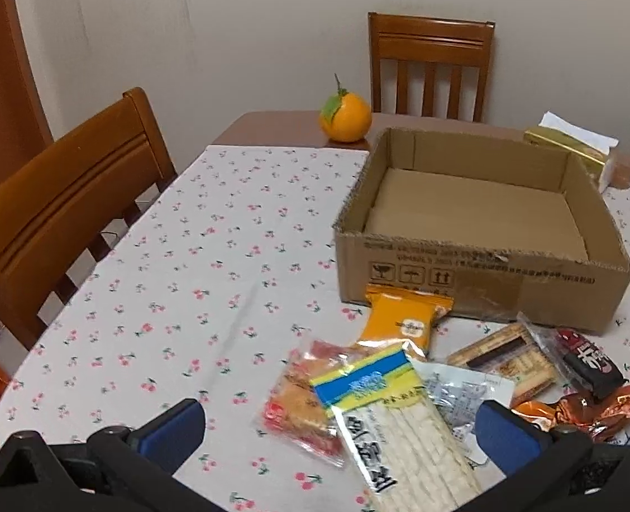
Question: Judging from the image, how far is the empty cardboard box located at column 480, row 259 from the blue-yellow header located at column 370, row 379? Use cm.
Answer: Approx. 12.6 cm

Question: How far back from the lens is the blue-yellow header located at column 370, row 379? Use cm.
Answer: Approx. 26.0 cm

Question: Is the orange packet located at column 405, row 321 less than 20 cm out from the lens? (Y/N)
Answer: N

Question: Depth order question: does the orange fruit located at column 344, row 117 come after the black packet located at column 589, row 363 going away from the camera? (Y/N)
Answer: Y

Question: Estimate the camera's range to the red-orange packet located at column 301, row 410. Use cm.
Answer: Approx. 26.6 cm

